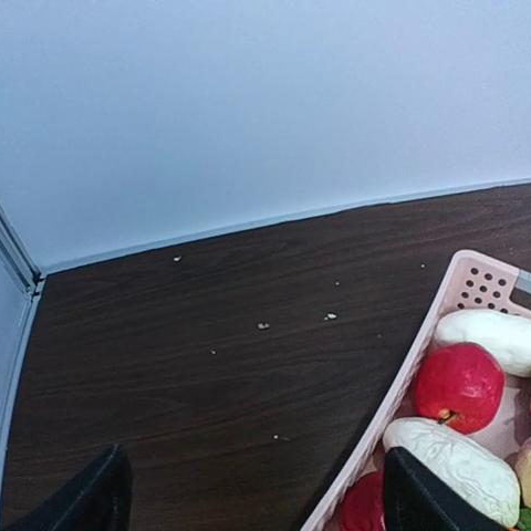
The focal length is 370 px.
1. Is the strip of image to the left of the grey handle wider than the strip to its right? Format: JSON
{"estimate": "yes"}
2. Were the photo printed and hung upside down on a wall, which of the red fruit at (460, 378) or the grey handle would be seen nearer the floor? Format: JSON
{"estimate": "the grey handle"}
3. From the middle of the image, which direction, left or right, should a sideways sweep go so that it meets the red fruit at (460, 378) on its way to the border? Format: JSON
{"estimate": "right"}
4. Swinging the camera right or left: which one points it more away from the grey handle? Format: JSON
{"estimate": "left"}
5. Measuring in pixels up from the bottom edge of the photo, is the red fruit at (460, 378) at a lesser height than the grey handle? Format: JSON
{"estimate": "yes"}
